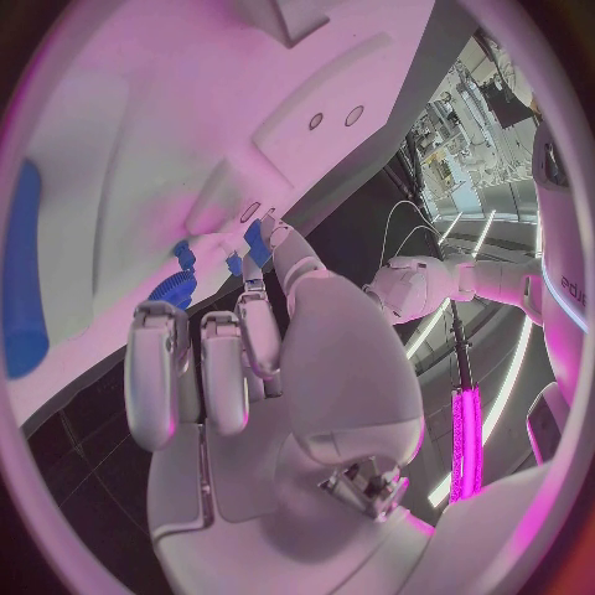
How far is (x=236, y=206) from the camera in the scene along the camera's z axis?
0.409ft

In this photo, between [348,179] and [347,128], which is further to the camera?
[348,179]

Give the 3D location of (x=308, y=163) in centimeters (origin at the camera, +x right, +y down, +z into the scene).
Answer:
(1.6, -10.7, 14.6)

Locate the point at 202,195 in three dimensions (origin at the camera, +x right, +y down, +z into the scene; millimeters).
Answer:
(-59, -54, 93)

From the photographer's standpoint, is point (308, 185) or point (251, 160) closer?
point (251, 160)

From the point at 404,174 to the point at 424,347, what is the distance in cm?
320.3

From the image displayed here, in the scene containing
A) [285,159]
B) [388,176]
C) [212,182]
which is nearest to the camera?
[212,182]

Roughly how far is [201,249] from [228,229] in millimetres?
35

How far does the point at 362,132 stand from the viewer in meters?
0.154

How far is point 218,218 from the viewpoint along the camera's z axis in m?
0.119

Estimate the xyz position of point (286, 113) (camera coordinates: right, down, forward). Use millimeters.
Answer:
(-3, -87, 76)

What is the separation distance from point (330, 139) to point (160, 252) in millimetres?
166

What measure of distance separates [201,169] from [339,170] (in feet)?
0.770

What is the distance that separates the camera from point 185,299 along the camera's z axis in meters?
0.156

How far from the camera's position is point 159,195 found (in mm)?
66

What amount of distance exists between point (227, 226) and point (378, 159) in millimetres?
424

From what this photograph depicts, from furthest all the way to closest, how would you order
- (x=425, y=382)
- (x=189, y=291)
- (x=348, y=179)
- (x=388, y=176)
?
(x=425, y=382) → (x=388, y=176) → (x=348, y=179) → (x=189, y=291)

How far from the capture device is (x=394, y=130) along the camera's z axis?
224 mm

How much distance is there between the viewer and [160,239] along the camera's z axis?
3.63 inches

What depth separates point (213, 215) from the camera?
11.1 cm

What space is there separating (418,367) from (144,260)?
3712 mm

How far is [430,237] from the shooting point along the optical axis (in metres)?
0.576

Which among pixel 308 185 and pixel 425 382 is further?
pixel 425 382
